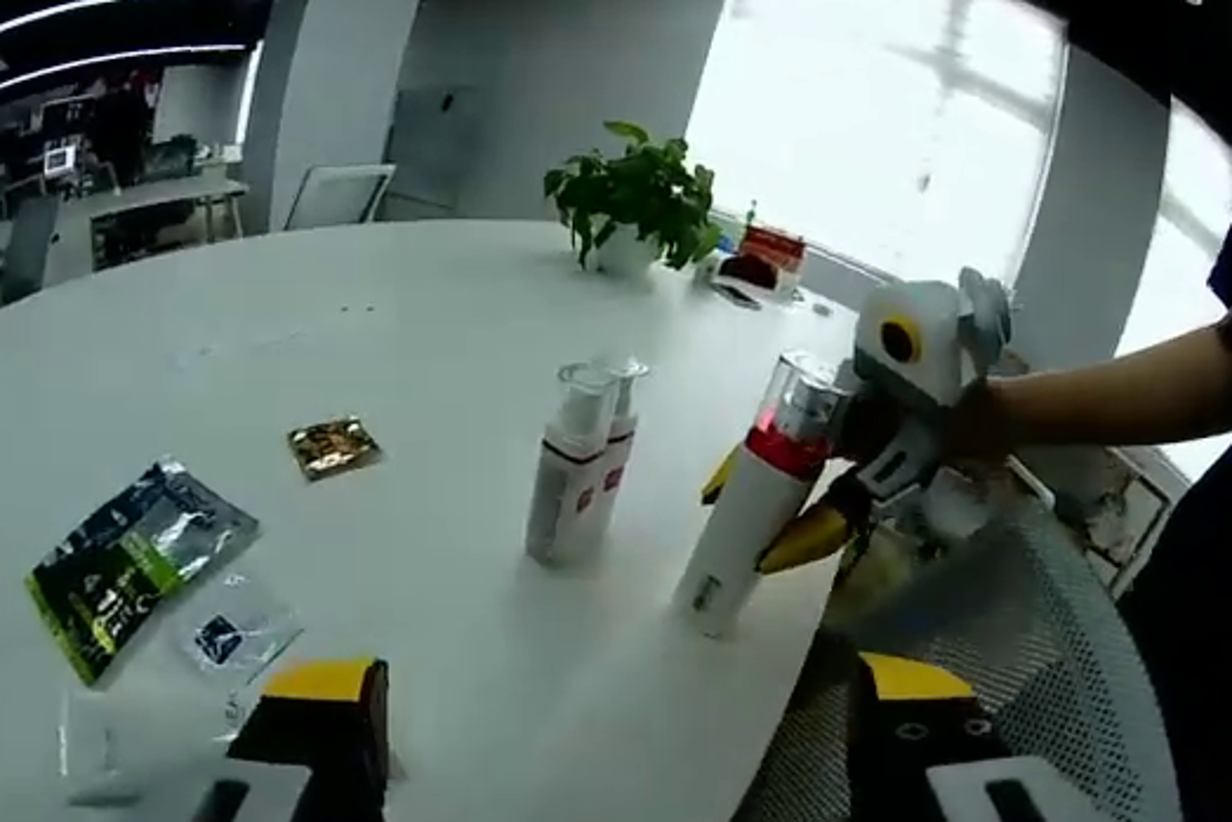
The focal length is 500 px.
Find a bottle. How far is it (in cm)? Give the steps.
Position in the image: (566, 488)
Edge pixels: (541, 459), (599, 469)
Size in the image = sqrt((599 - 541)**2 + (469 - 459)**2) = 59 px
Physical size ~ 3.1 cm
Depth = focal length * physical size / size in the image = 500 * 3.1 / 59 = 26.3 cm
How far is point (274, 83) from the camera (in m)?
1.688
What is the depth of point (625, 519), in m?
0.357
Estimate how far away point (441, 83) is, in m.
2.760
